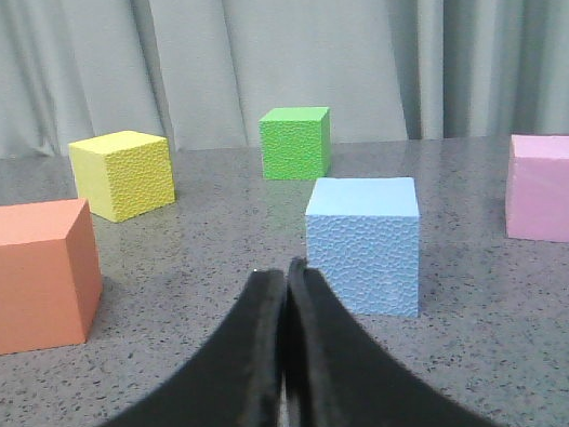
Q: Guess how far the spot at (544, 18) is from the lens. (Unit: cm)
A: 61.1 cm
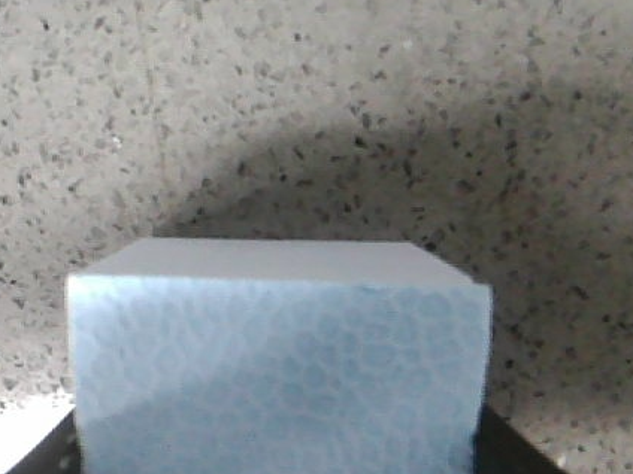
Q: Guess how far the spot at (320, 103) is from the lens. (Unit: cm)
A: 16.2 cm
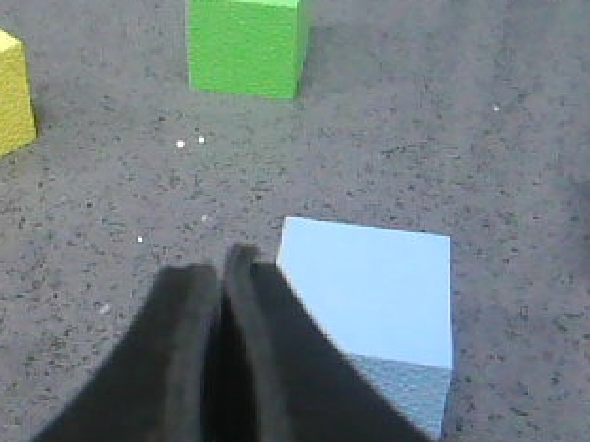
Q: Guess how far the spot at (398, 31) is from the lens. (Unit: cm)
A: 58.3 cm
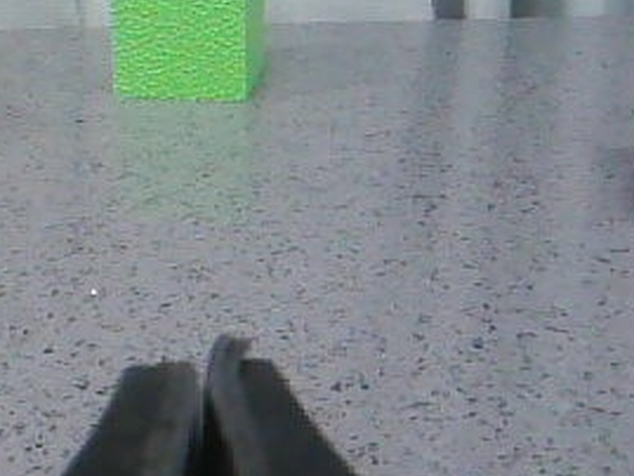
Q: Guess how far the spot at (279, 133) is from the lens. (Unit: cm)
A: 47.5 cm
